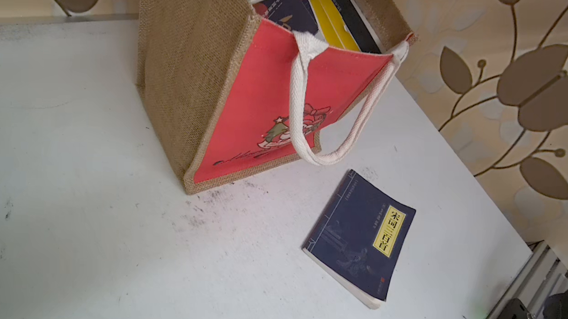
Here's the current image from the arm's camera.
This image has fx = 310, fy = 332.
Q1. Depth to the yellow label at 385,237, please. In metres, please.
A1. Roughly 0.488 metres from the viewpoint.

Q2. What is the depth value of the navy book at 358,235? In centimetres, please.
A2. Maybe 47.2 centimetres.

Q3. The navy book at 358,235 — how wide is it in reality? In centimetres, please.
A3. roughly 13.2 centimetres

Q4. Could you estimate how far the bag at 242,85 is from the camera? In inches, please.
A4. The bag at 242,85 sits about 11.2 inches away.

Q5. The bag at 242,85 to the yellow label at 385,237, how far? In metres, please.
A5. 0.330 metres or so.

